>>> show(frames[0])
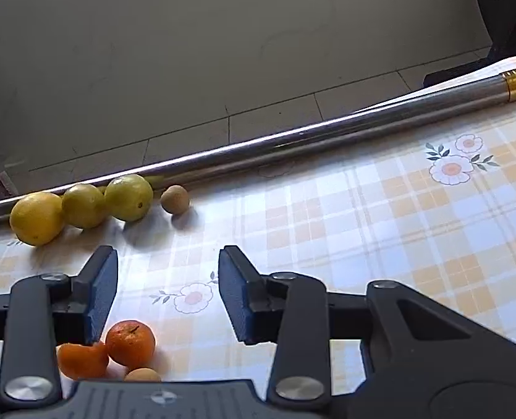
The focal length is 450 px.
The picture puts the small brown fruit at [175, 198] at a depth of 42.6 cm.
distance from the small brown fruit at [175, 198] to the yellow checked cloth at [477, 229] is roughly 26.6 cm
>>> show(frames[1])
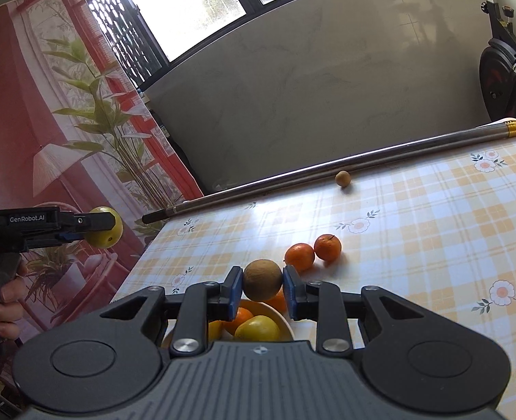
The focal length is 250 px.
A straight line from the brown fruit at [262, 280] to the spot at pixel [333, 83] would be 136.2 cm long.
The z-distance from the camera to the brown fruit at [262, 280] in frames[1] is 12.4 cm.
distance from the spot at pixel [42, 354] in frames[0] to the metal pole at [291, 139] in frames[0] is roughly 39.3 cm
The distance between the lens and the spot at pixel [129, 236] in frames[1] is 89.3 cm.
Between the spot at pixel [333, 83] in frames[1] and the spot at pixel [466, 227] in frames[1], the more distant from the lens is the spot at pixel [333, 83] in frames[1].
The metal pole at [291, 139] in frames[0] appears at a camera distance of 44.2 cm.
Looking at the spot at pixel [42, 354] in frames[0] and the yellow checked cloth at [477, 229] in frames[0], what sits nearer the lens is the spot at pixel [42, 354] in frames[0].
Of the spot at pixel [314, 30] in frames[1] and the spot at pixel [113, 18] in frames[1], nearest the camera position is the spot at pixel [314, 30] in frames[1].
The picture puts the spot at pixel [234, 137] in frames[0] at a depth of 144.1 cm.
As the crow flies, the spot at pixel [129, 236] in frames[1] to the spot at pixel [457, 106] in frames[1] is 175.4 cm.
